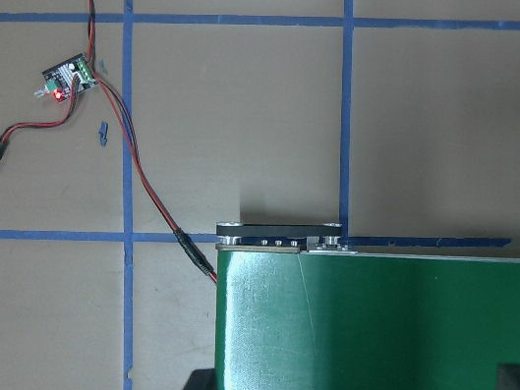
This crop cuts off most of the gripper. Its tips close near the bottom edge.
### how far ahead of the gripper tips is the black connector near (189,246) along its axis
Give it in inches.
approximately 13.4 inches

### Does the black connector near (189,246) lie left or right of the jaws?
left

